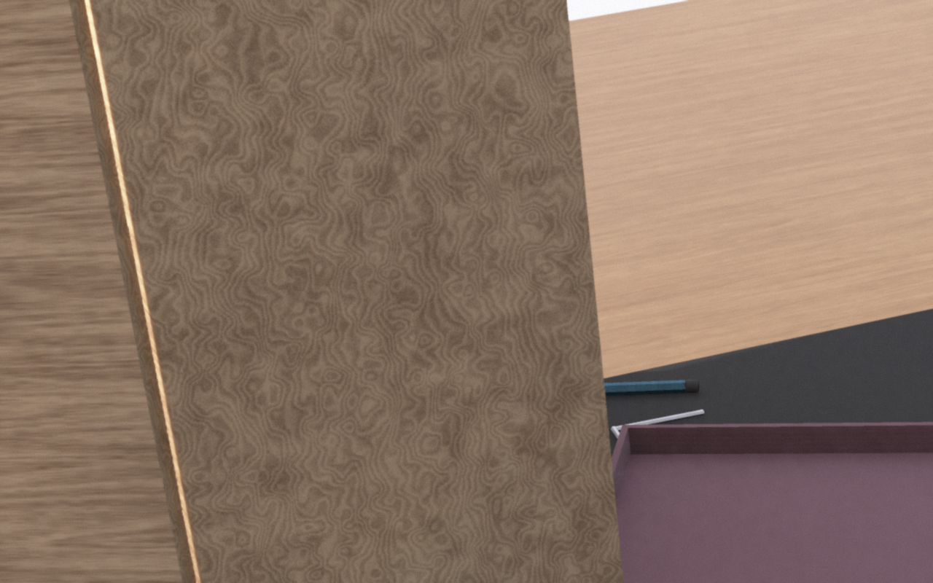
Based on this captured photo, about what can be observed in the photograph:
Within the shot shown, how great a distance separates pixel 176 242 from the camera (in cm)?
72.3

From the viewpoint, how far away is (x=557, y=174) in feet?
2.543

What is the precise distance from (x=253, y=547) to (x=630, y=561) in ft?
1.075

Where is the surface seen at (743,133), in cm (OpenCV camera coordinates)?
(66.8, -38.0, 437.4)

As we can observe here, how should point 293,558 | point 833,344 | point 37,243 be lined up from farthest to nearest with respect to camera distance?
point 833,344 → point 293,558 → point 37,243

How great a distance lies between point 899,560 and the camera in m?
1.008

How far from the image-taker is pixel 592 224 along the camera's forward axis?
12.734 ft

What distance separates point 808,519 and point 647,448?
0.137m

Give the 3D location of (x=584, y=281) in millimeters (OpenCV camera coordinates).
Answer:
(52, -4, 795)

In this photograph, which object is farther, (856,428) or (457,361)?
(856,428)

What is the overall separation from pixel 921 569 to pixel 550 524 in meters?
0.276

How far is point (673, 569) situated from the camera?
1028 mm

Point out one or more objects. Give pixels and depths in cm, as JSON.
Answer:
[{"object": "hex key", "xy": [661, 420], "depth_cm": 121.3}]

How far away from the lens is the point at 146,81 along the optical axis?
70.0 centimetres

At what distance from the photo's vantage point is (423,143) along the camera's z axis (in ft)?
2.456

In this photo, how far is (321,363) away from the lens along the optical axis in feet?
2.498

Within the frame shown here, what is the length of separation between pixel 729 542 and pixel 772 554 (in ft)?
0.093

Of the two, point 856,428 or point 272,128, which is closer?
point 272,128
